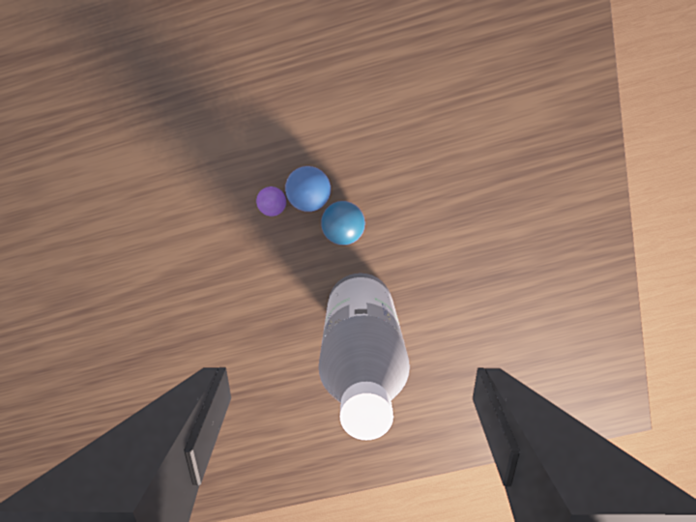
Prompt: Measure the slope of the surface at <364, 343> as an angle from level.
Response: 63 degrees

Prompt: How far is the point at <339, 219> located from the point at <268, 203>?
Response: 6.6 cm

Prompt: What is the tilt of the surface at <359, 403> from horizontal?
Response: 0 degrees

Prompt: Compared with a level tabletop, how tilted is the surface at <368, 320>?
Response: 90 degrees

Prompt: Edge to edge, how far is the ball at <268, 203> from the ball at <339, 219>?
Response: 3.6 cm

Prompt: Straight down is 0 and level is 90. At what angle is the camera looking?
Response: 14 degrees

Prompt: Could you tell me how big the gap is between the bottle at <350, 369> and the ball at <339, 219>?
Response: 3.5 cm

